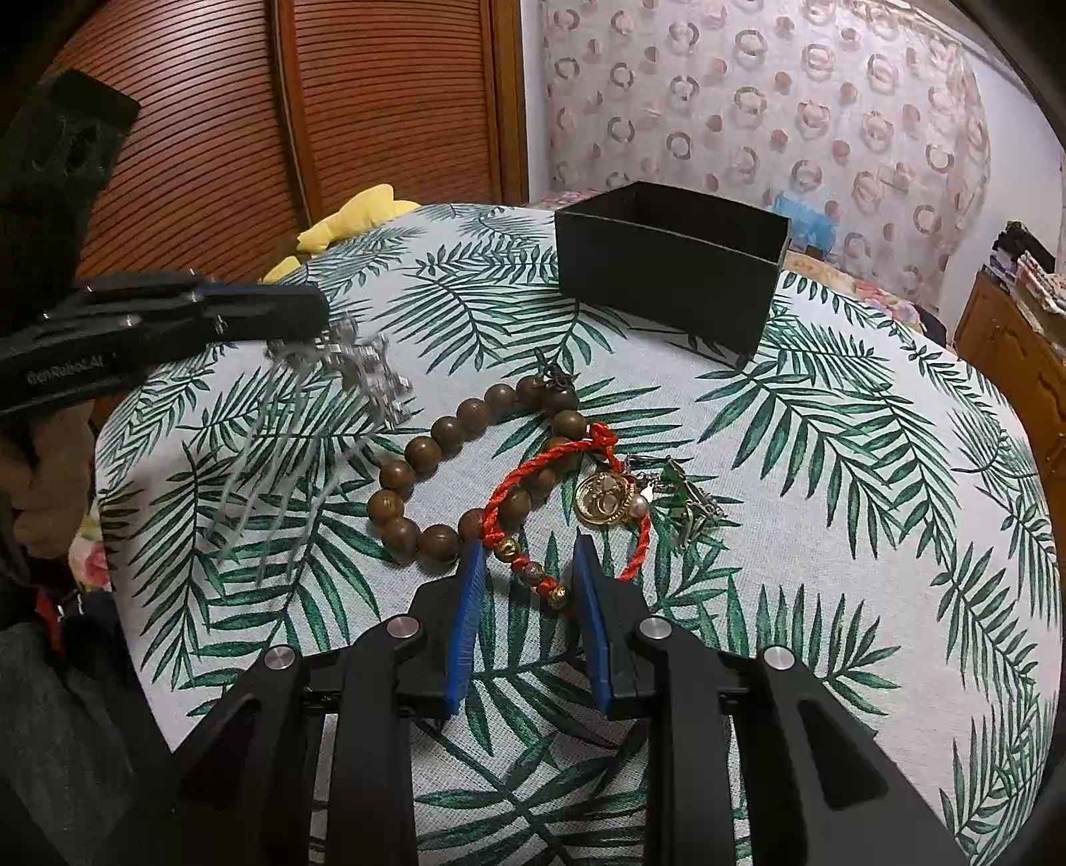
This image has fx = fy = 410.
1. Does the black box located at (675, 256) need to move down or up in the image so that it reaches the gold pendant?
down
2. Is the gold pendant too wide for a parallel gripper with a 10 mm stroke?
yes
